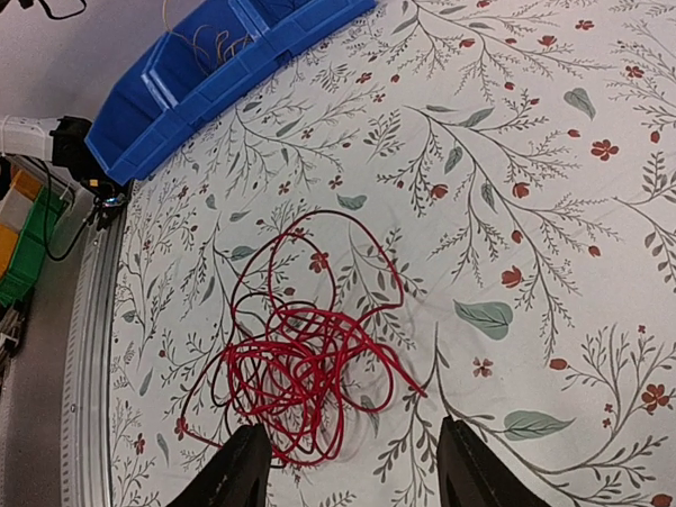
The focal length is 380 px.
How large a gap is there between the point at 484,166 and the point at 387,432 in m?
0.17

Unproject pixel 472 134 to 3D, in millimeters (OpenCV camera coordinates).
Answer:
(92, -82, 243)

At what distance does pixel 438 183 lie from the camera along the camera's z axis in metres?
0.24

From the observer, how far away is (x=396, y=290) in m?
0.22

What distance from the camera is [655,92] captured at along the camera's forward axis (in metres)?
0.18

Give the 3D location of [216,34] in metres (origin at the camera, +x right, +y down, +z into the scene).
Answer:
(-0.214, -0.381, 0.572)

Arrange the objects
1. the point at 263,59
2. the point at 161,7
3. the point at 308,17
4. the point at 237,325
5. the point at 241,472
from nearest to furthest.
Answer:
the point at 241,472 → the point at 237,325 → the point at 308,17 → the point at 263,59 → the point at 161,7

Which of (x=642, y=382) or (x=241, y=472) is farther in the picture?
(x=642, y=382)

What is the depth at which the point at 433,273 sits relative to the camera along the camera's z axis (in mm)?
213

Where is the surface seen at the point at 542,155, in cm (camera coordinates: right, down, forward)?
(12.5, -6.0, 20.7)

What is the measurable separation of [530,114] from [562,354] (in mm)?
160

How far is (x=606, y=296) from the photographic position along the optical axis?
6.05 inches

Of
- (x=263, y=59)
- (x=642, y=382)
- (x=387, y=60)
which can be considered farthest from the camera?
(x=263, y=59)

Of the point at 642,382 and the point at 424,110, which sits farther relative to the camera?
the point at 424,110

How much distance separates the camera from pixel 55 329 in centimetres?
49.8

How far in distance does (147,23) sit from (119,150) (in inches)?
11.51

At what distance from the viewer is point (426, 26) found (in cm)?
33.7

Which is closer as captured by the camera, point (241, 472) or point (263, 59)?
point (241, 472)

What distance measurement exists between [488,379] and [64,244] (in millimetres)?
823

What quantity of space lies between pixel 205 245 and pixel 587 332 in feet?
1.04

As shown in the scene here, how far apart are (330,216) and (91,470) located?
35.5 cm

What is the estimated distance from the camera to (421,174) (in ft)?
0.82

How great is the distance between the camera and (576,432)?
0.443ft
